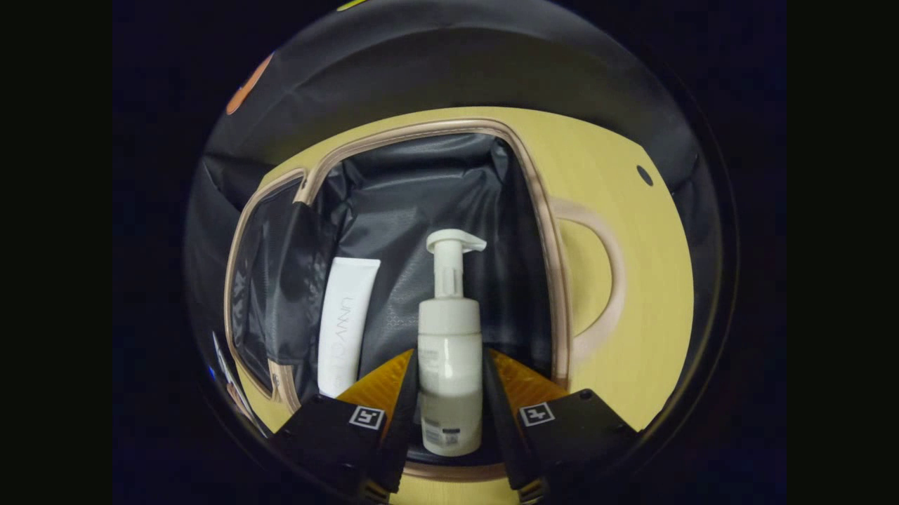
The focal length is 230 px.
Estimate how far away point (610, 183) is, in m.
0.277
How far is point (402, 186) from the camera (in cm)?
28.0
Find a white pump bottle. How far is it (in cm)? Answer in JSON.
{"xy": [449, 351], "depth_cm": 11.3}
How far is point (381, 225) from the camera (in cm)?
26.7
